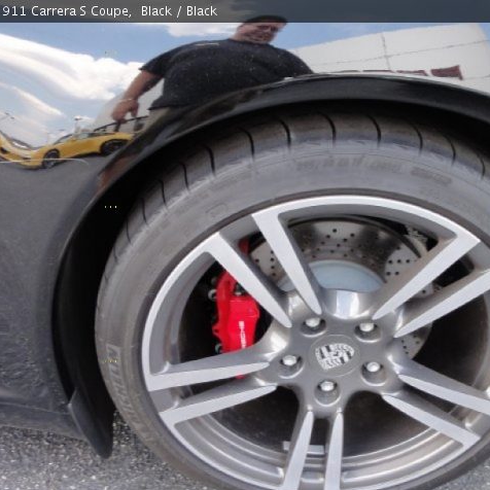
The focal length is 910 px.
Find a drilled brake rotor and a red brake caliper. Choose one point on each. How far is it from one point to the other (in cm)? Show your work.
Drilled brake rotor: pixel (351, 258), depth ≈ 136.3 cm
Red brake caliper: pixel (235, 312), depth ≈ 138.4 cm
Offset in the image plane ≈ 19.4 cm
Depth offset = 138.4 − 136.3 = 2.1 cm
Straight-line distance = √(offset in the image plane² + depth offset²) = √(19.4² + 2.1²) = 19.5 cm
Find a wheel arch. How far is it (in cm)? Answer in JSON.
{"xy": [358, 93], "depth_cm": 115.6}
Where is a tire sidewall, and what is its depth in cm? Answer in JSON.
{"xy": [336, 179], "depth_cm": 117.9}
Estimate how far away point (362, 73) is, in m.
1.135
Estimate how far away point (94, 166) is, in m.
1.163
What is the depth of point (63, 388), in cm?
134.4
